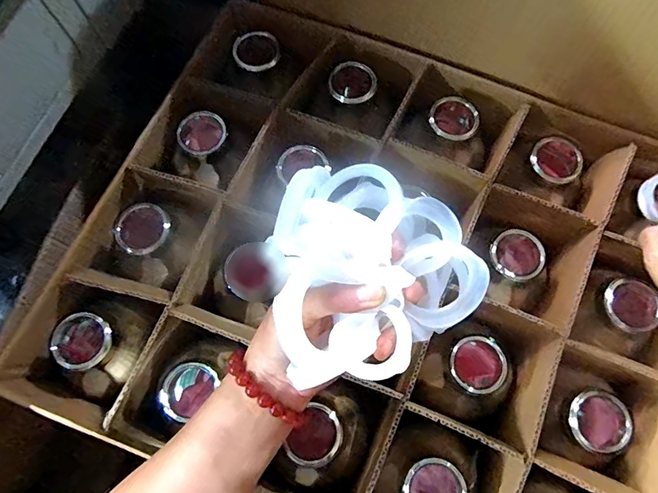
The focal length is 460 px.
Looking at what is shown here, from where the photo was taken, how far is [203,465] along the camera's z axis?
300mm

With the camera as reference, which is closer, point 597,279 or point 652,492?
point 652,492

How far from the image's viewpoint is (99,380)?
441 millimetres

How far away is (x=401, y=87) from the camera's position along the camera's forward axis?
485 mm

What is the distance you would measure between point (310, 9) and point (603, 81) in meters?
0.30

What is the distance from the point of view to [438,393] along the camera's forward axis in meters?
0.46

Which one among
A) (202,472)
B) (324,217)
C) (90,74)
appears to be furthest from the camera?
(90,74)

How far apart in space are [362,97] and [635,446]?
16.86 inches

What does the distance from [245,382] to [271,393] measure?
1.8cm

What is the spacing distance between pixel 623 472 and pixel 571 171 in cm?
28.9

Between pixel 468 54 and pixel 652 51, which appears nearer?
pixel 652 51

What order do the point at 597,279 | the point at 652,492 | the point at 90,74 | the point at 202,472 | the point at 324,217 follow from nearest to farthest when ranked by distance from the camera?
the point at 324,217 → the point at 202,472 → the point at 652,492 → the point at 597,279 → the point at 90,74

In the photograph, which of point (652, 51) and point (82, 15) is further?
point (82, 15)

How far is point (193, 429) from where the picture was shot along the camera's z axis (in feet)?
1.01

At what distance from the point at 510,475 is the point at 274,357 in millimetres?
241

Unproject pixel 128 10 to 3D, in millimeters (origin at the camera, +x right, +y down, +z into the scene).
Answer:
(-224, -264, 523)

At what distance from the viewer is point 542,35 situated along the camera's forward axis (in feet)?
1.43

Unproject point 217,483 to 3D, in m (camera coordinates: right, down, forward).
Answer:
(-0.073, 0.154, 0.300)

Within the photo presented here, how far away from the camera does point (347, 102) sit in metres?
0.49

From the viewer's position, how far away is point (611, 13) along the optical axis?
1.309 ft

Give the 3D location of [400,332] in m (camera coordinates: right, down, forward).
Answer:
(0.040, 0.048, 0.257)

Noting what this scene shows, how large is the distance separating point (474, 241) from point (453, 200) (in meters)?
0.06

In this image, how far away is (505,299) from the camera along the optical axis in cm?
47.9
